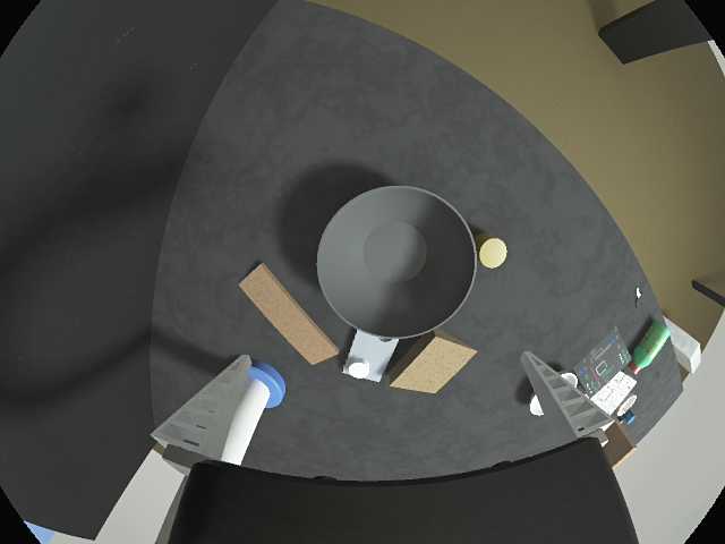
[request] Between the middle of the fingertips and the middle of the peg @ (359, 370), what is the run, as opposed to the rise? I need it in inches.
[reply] 6.5 inches.
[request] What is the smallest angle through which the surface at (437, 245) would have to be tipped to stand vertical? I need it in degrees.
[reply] 50°.
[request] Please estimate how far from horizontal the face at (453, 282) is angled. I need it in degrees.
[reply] 61°.
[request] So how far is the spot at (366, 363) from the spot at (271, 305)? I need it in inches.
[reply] 5.5 inches.
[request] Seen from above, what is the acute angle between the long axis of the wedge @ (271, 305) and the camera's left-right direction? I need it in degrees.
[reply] 53°.
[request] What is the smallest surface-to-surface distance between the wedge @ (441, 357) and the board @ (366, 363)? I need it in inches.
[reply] 0.3 inches.
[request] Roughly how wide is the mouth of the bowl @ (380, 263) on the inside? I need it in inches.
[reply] 5.5 inches.
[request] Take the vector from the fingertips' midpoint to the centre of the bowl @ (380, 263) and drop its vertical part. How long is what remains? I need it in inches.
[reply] 0.6 inches.
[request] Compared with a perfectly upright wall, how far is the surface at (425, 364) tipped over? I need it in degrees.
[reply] 71°.
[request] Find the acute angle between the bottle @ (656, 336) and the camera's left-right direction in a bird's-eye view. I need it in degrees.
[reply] 58°.
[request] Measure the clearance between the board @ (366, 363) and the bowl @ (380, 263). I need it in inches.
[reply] 1.1 inches.
